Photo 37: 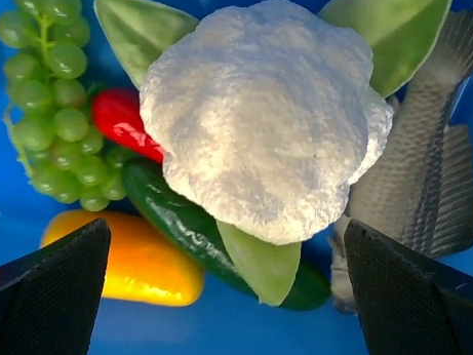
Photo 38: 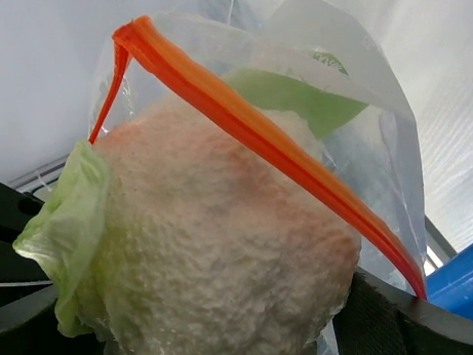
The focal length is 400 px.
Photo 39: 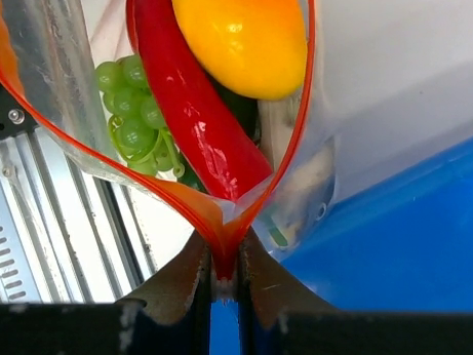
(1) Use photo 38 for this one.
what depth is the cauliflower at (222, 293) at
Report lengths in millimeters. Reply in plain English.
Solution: The depth is 90 mm.
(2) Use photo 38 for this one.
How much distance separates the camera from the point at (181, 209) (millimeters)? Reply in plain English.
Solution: About 96 mm.
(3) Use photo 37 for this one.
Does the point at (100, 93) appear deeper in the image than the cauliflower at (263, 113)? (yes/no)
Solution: yes
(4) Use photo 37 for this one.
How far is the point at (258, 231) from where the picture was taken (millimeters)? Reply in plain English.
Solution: About 193 mm from the camera.
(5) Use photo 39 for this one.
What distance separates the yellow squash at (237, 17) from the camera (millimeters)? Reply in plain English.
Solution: 181 mm.
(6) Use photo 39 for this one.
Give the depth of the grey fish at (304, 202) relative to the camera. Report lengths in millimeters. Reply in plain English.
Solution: I'd estimate 198 mm.
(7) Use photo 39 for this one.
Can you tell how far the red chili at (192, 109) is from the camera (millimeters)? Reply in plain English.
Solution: Close to 191 mm.
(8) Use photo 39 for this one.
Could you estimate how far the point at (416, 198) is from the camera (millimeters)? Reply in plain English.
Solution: 229 mm from the camera.
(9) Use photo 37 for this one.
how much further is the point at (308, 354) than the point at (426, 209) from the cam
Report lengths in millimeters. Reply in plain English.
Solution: 52 mm behind.
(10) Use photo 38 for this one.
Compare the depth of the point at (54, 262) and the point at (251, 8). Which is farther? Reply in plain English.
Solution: The point at (251, 8) is the more distant one.
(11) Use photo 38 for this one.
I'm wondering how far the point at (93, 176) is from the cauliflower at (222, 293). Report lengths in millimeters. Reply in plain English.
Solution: approx 42 mm
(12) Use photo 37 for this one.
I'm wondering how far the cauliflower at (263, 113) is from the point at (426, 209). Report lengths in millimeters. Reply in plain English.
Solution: roughly 122 mm
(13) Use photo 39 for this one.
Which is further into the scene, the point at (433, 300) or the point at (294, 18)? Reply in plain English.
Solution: I'd go with the point at (433, 300).
